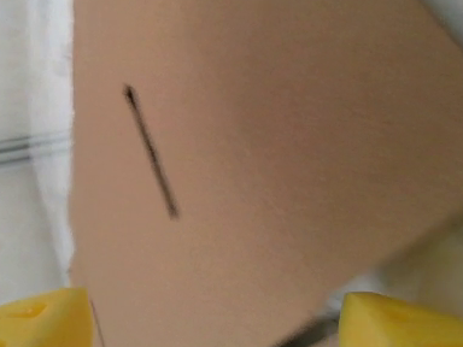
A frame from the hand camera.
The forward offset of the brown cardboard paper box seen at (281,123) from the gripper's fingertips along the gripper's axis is 4.3 cm.
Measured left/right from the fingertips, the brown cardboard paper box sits 1.7 cm right.
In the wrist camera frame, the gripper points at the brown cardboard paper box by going up.
